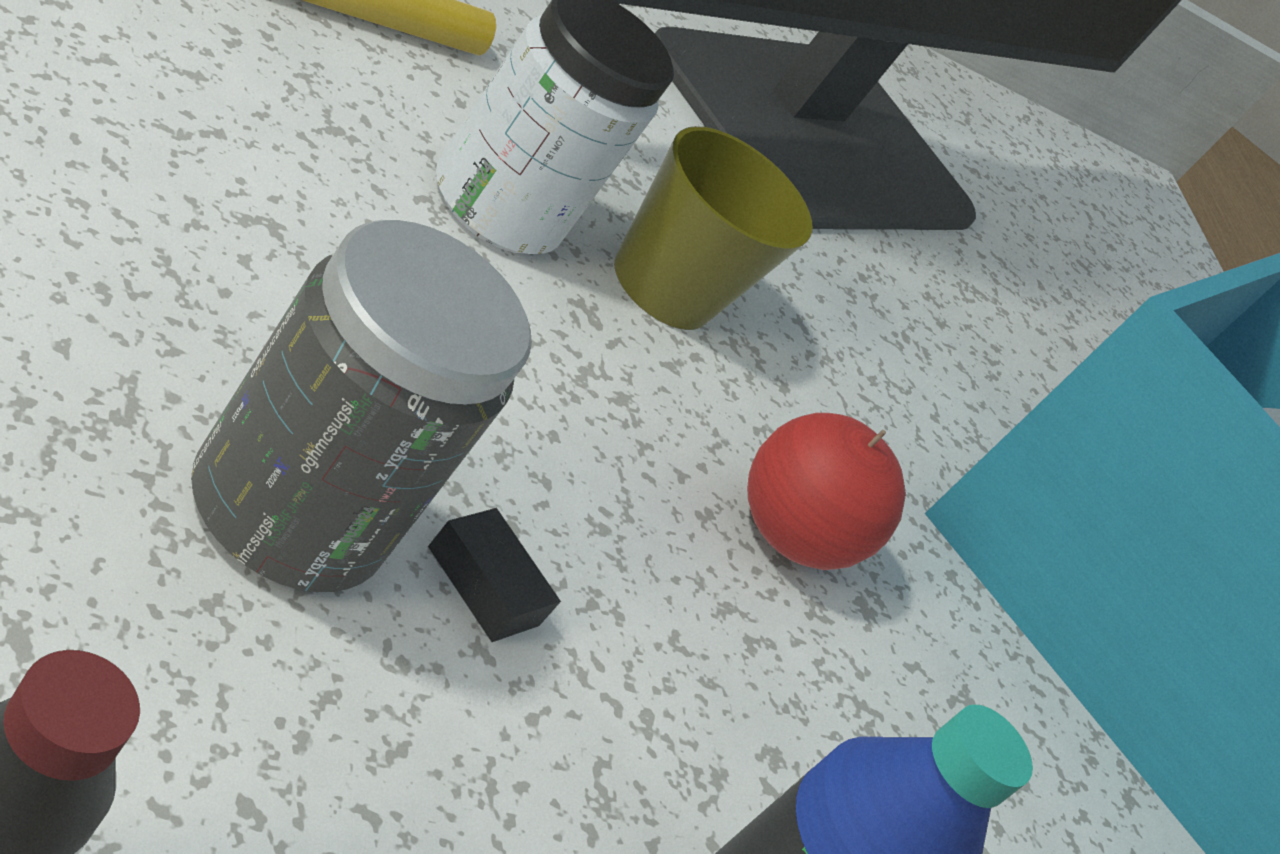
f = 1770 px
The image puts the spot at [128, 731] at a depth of 44.0cm.
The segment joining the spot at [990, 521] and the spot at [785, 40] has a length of 46.1cm.
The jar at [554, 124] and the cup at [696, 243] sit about 9.8cm from each other.
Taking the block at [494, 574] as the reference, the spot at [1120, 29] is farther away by 56.1cm.
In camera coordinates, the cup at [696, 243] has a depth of 86.7cm.
